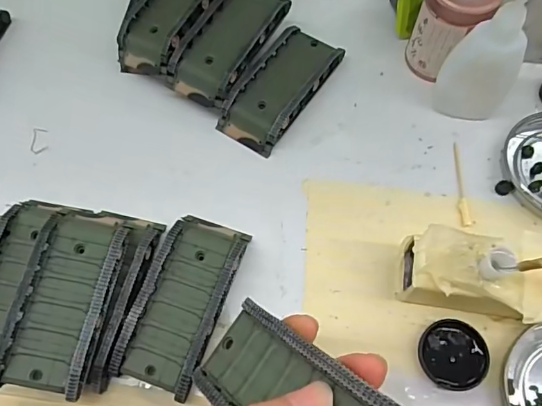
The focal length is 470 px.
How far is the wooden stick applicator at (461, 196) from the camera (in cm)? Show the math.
Edge pixels: (454, 142), (469, 227)
Real span ≈ 5.4 cm
Apparent span = sqrt((469 - 454)^2 + (227 - 142)^2) = 86 px
Distance from the camera = focal length * real span / apparent span = 470 * 5.4 / 86 = 29.5 cm
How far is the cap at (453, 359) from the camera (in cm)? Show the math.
Edge pixels: (417, 355), (490, 356)
Real span ≈ 3.9 cm
Apparent span = sqrt((490 - 417)^2 + (356 - 355)^2) = 73 px
Distance from the camera = focal length * real span / apparent span = 470 * 3.9 / 73 = 25.1 cm
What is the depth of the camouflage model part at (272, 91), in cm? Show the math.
Edge pixels: (315, 37), (236, 140)
Real span ≈ 8.9 cm
Apparent span = sqrt((315 - 236)^2 + (140 - 37)^2) = 130 px
Distance from the camera = focal length * real span / apparent span = 470 * 8.9 / 130 = 32.2 cm
